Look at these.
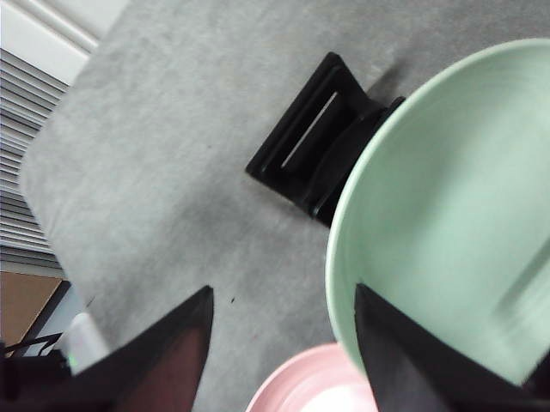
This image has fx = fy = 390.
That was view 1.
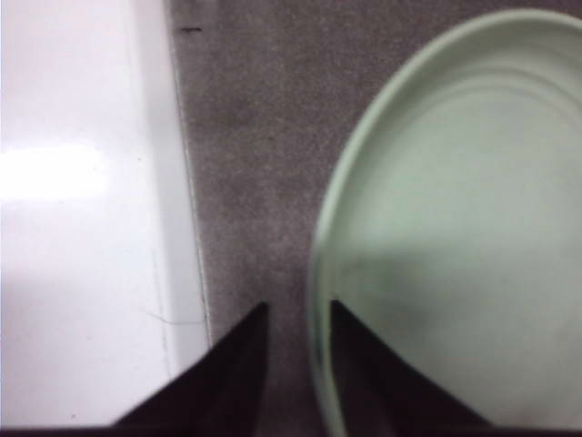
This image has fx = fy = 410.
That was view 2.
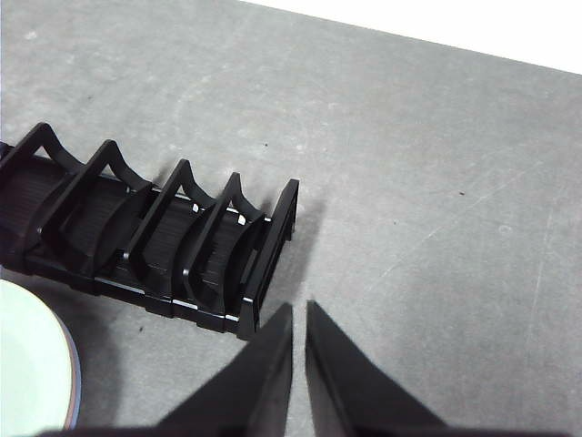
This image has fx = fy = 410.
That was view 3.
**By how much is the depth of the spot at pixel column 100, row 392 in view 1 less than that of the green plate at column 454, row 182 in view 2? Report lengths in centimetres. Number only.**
12.2

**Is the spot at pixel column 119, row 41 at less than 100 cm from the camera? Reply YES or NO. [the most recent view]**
YES

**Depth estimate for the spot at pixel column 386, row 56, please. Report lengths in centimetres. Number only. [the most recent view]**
60.1

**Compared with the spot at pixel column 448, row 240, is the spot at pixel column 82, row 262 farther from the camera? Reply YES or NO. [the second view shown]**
NO

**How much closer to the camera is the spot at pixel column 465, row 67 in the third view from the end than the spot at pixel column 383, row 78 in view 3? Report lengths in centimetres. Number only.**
40.0

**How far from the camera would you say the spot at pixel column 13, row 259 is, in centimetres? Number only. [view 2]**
16.0

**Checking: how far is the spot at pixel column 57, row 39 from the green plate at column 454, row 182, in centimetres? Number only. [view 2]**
18.0

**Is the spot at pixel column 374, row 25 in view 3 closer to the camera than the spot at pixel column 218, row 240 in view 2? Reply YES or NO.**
NO

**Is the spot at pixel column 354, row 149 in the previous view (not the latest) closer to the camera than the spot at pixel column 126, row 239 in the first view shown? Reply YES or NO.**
YES

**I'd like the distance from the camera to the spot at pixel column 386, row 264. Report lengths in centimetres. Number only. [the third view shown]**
39.7

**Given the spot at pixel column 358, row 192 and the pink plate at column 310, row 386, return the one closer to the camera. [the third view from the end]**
spot at pixel column 358, row 192

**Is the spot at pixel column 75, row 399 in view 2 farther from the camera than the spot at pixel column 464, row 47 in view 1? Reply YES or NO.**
NO

